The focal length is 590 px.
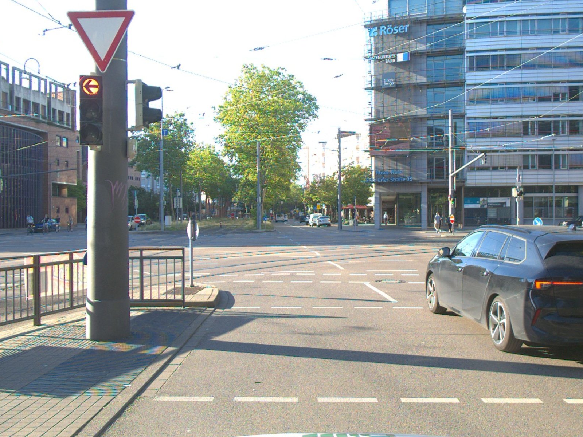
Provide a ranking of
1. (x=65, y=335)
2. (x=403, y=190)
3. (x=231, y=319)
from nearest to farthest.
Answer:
(x=65, y=335) → (x=231, y=319) → (x=403, y=190)

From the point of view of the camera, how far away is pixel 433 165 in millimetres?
62121

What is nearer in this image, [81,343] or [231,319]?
[81,343]

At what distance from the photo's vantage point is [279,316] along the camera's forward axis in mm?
9173

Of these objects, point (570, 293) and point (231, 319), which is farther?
point (231, 319)

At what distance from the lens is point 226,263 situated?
66.5 feet

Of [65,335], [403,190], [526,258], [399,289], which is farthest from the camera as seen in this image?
[403,190]

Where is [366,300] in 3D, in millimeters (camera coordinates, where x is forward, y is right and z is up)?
(11066, 1411, -1470)

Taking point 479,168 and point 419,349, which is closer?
point 419,349

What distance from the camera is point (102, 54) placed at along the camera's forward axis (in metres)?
7.34

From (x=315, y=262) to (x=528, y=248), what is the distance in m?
13.7

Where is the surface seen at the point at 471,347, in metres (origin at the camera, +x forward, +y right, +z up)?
(6.98, 2.16, -1.48)

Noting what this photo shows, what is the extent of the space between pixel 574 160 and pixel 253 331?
58086 mm

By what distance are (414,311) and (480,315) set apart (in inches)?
80.7

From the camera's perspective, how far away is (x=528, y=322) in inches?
245

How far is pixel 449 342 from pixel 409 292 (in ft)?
15.6

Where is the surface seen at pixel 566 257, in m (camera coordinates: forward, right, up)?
(6.05, 2.88, -0.39)

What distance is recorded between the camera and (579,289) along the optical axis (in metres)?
5.75

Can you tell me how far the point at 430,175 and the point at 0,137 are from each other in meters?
49.2

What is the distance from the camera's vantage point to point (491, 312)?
721 cm

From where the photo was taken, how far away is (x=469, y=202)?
6195cm

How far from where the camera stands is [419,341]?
24.0 ft

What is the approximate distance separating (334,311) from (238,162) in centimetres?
6472
